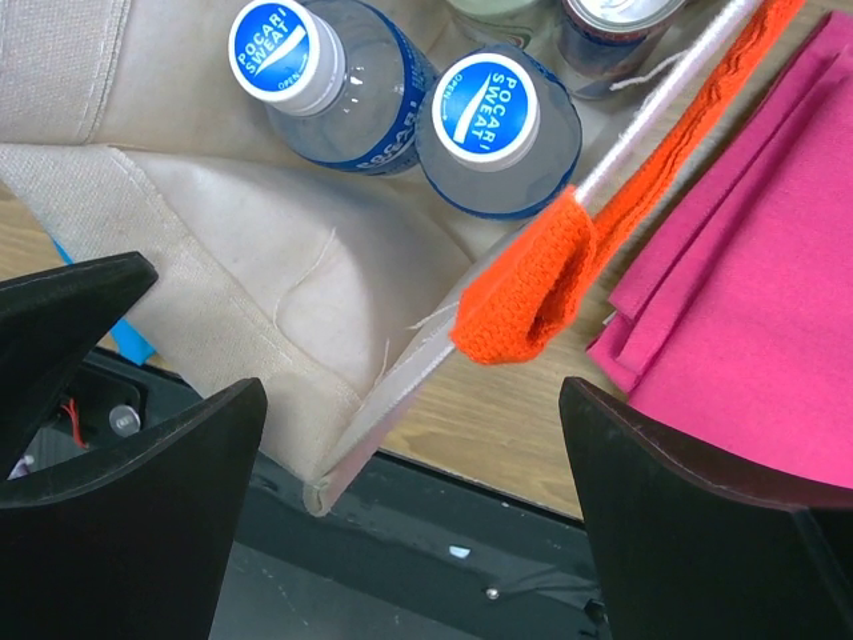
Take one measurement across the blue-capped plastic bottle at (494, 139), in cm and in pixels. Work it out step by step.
Real size ~ 5.6 cm
Opposite edges: (440, 194), (555, 79)
Size in pixels = sqrt((555 - 440)**2 + (194 - 79)**2) = 163 px
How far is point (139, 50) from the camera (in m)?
0.15
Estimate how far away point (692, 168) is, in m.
0.32
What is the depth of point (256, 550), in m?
0.46
